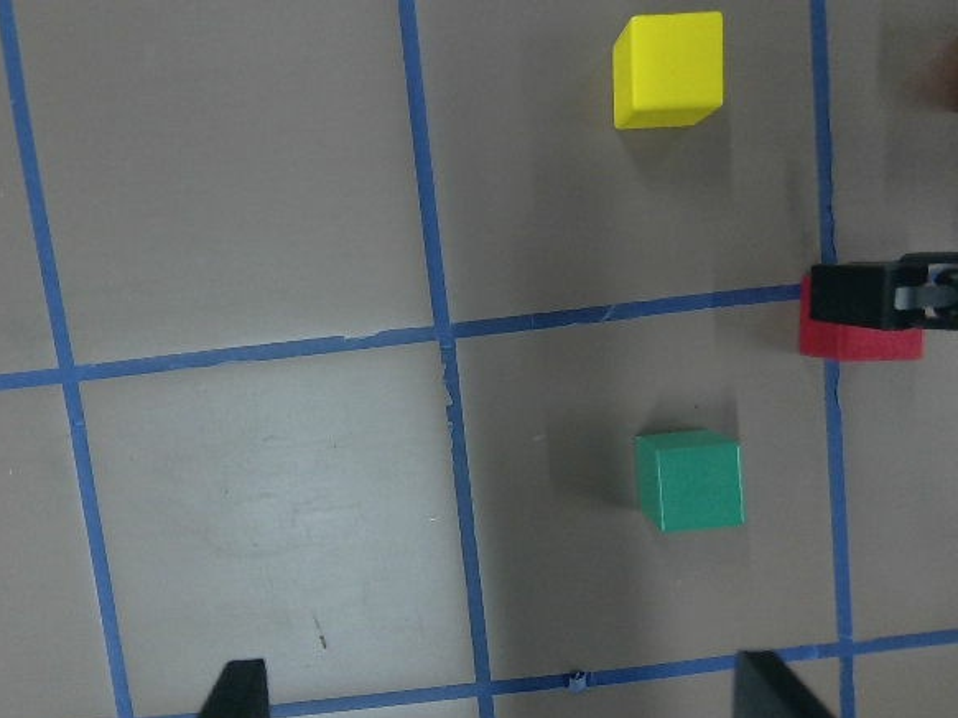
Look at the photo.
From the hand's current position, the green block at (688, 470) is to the right.
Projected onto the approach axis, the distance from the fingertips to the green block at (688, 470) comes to 28 centimetres.
